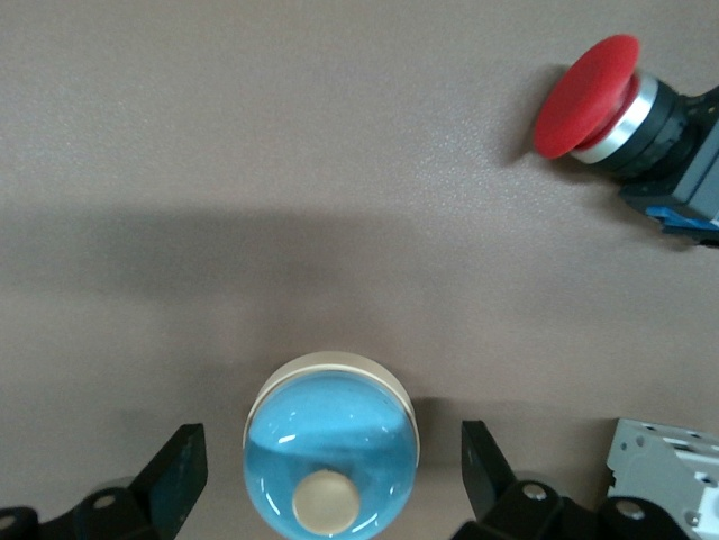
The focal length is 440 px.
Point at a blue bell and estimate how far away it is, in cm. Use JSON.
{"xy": [331, 457], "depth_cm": 13.0}
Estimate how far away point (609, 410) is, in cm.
16.7
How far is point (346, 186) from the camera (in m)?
0.15
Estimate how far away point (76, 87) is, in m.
0.15
